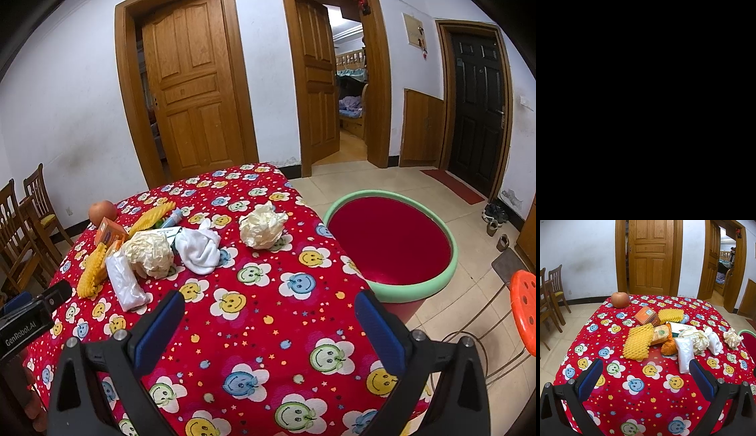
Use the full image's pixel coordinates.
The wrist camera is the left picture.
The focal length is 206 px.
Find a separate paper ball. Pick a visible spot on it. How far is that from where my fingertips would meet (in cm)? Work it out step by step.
Where the fingertips would meet: pixel (270, 289), depth ~ 12.9 cm
Separate paper ball: pixel (263, 225), depth ~ 23.8 cm
Ahead = object depth - fingertip depth = 23.8 - 12.9 = 10.9 cm
Right of the fingertips ~ -0.7 cm
Down from the fingertips ~ -4.6 cm
Straight-line distance = sqrt(ahead**2 + right**2 + down**2) = sqrt(10.9**2 + (-0.7)**2 + (-4.6)**2) = 11.9 cm
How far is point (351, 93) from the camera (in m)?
3.103
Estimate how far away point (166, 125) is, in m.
1.549
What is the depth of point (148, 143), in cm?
138.8
